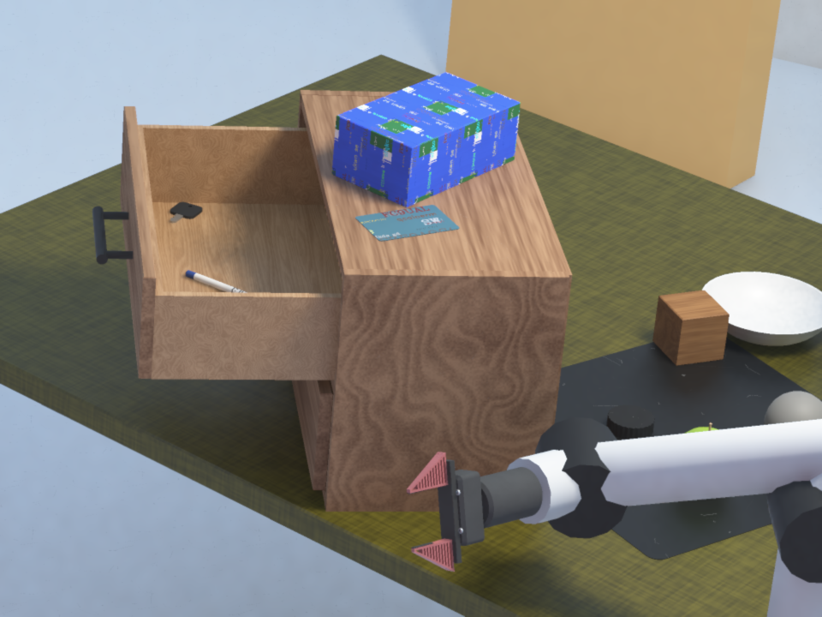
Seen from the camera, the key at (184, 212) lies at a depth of 3.07m.
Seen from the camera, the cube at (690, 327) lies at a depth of 3.13m.
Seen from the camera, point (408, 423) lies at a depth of 2.80m.
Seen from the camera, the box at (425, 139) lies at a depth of 2.84m.
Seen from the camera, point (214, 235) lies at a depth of 3.03m.
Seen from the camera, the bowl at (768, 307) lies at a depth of 3.27m.
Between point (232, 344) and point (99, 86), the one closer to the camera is point (232, 344).
